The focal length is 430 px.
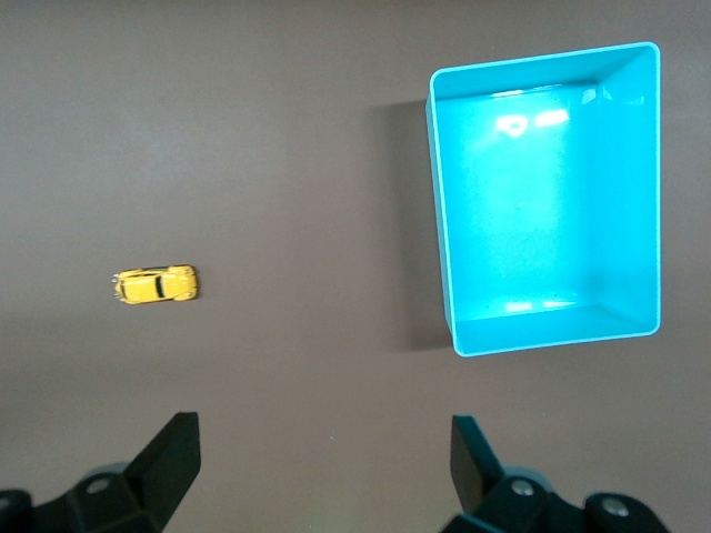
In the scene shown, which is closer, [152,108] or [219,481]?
[152,108]

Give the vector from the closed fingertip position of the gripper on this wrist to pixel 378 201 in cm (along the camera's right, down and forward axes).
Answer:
(3.7, -14.9, 41.1)

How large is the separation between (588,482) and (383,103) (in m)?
0.63

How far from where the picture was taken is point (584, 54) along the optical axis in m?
0.45

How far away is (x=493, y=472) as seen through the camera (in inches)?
4.47

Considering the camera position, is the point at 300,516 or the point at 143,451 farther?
the point at 300,516

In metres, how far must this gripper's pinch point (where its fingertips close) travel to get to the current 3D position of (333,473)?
0.54

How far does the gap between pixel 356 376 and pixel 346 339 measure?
0.06 m

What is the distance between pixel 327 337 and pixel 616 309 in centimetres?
39.0

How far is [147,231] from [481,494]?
58.2 centimetres

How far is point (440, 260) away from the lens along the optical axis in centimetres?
58.7

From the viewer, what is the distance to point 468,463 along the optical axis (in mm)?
124

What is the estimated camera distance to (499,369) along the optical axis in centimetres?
61.2

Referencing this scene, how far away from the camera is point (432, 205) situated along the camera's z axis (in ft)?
1.89

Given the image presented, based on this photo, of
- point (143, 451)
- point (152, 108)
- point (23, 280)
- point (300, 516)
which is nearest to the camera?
point (143, 451)

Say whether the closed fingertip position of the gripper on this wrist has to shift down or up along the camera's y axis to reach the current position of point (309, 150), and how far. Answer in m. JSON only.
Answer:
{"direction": "up", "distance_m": 0.215}

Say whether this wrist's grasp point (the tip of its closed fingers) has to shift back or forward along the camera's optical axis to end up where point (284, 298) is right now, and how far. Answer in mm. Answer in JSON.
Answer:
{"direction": "forward", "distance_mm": 435}

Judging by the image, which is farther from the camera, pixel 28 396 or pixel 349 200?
pixel 28 396

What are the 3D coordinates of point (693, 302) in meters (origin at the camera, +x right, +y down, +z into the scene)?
(0.468, 0.048, 0.593)

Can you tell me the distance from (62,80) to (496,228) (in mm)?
601

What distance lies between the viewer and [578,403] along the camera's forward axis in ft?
2.03

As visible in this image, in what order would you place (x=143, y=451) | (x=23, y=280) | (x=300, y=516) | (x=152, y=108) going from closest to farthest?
(x=143, y=451)
(x=152, y=108)
(x=23, y=280)
(x=300, y=516)

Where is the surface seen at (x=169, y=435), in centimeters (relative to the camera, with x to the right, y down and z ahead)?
(-5.8, 5.1, 13.0)

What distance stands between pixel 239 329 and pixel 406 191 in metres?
0.30

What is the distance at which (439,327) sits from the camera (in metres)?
0.60

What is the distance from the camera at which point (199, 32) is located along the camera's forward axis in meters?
0.54

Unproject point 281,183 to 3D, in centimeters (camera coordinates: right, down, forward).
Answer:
(-10.2, -11.3, 57.3)
